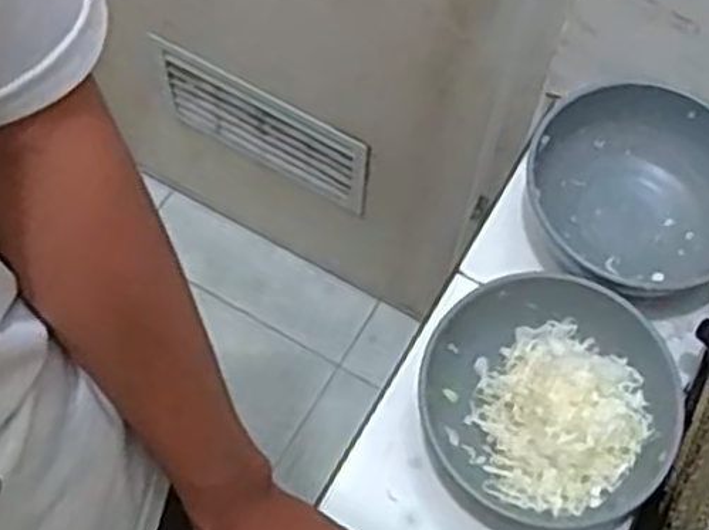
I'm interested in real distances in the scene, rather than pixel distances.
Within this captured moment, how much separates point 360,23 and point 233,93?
0.306 m

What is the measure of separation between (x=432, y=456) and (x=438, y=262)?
66.6cm

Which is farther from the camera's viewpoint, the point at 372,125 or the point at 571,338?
the point at 372,125

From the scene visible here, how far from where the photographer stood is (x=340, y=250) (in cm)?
143.0

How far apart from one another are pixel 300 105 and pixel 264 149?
14.7 centimetres

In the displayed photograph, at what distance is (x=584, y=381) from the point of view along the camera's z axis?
62.6 cm

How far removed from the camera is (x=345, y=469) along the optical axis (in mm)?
661

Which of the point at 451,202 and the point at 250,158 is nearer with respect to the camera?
the point at 451,202

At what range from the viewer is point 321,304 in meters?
1.565

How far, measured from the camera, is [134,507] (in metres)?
0.520

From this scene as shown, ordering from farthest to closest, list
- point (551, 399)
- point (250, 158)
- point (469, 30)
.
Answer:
point (250, 158) > point (469, 30) > point (551, 399)

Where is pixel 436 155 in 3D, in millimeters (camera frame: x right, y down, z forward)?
(95, -126, 1134)

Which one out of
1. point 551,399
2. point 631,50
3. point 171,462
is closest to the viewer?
point 171,462

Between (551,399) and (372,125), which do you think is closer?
(551,399)

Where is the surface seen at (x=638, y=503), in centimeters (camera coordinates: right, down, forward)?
(17.4, 14.6, 60.2)

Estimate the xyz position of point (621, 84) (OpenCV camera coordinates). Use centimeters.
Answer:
(19.3, -13.1, 70.7)

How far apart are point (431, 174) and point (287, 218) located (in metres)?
0.349

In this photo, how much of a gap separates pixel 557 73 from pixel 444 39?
219 millimetres

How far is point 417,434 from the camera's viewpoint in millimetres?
660

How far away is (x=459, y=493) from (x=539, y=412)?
0.079m

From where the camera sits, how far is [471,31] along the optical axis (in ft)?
3.021

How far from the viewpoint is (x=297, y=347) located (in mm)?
1557

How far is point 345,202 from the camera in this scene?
1325 millimetres
